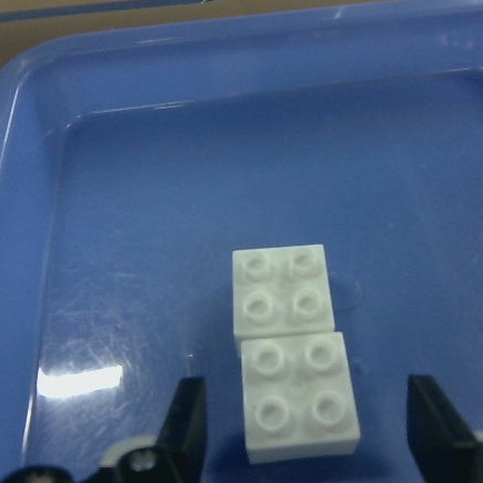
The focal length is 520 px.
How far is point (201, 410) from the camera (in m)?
0.143
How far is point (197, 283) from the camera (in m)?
0.195
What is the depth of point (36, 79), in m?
0.229
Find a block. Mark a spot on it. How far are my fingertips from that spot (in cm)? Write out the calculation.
Where the fingertips would meet: at (305, 402), depth ≈ 16.0 cm
Block: at (299, 396), depth ≈ 14.9 cm
Forward = object depth − fingertip depth = 14.9 − 16.0 = -1.1 cm
Right of the fingertips ≈ -0.3 cm
Down from the fingertips ≈ -0.6 cm
Straight-line distance = √(forward² + right² + down²) = √((-1.1)² + (-0.3)² + (-0.6)²) = 1.3 cm
